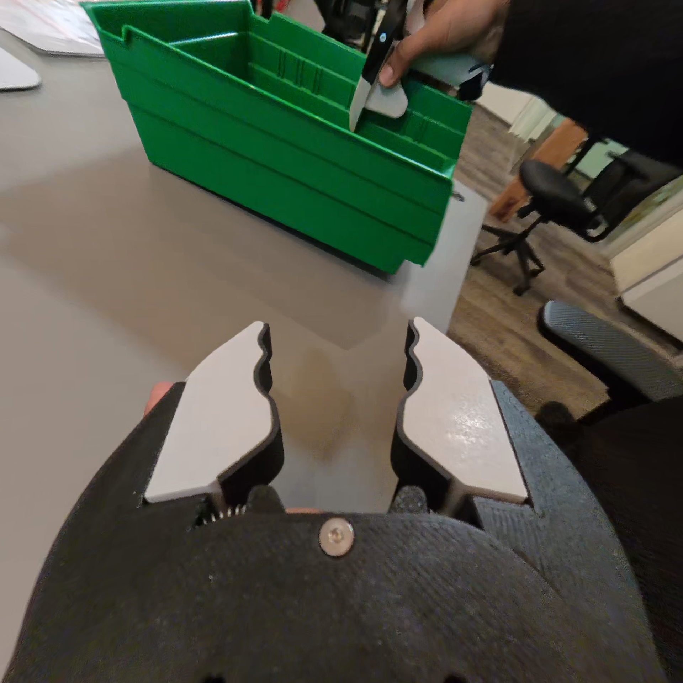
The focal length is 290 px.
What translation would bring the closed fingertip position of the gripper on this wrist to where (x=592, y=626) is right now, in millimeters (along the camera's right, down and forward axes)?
(38, 52, -101)

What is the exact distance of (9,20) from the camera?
0.323 metres

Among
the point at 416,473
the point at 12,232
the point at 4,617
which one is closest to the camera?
the point at 416,473

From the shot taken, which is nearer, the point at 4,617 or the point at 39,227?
the point at 4,617

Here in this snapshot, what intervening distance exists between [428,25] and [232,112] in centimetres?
22.1

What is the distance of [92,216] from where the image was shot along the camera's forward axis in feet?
0.729

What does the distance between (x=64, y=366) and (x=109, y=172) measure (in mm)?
194

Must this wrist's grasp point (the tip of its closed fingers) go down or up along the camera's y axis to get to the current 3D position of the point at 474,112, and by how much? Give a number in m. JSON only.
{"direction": "up", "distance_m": 3.907}

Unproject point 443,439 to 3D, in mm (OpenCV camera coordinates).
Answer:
(25, 24, 71)

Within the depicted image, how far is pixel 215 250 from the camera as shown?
0.249 m

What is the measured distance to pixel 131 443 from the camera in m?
0.071

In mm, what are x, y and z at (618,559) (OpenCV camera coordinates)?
(48, 38, 50)

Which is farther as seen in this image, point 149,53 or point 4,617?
point 149,53

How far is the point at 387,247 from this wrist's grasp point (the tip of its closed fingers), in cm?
14.4

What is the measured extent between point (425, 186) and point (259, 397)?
0.638 feet

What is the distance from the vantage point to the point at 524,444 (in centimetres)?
6.9

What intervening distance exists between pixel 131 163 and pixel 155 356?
0.699 feet

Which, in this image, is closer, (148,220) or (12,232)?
(12,232)

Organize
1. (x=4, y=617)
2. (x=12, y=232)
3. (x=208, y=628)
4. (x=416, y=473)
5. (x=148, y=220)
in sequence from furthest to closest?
(x=148, y=220) → (x=12, y=232) → (x=4, y=617) → (x=416, y=473) → (x=208, y=628)

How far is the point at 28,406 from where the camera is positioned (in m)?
0.146

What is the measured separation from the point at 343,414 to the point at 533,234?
3.283 meters

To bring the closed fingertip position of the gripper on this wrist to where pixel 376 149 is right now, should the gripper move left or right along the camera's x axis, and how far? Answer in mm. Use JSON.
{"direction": "right", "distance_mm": 25}

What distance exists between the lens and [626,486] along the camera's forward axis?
0.211 meters

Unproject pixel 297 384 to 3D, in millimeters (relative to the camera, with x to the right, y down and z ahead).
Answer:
(-32, 31, 208)

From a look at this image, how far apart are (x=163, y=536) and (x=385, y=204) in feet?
0.767

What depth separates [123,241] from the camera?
0.723 feet

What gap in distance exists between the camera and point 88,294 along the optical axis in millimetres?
188
